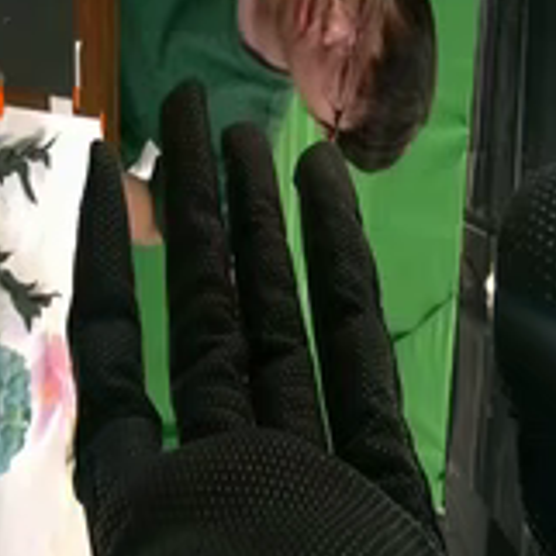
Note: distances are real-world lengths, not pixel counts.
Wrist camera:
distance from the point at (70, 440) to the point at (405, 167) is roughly 1.26 metres
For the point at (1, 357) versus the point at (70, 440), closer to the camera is the point at (1, 357).
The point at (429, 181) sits 1.39 metres from the camera.
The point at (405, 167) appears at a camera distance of 1.39 metres.
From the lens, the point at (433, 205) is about 1.40 metres away.
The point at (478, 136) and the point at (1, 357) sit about 2.77 metres from each other.
